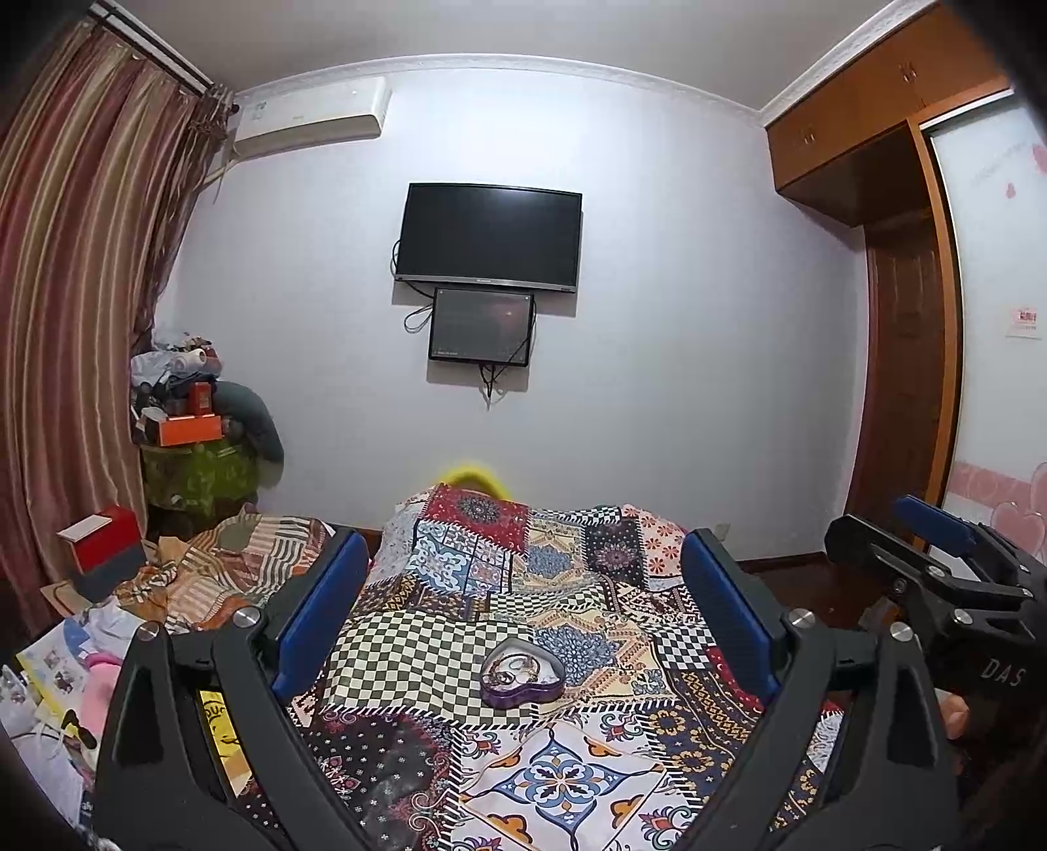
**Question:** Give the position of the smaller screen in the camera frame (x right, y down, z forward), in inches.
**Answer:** -6.4, -14.7, 60.0

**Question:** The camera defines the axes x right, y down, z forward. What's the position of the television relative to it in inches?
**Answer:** -5.0, -29.1, 58.4

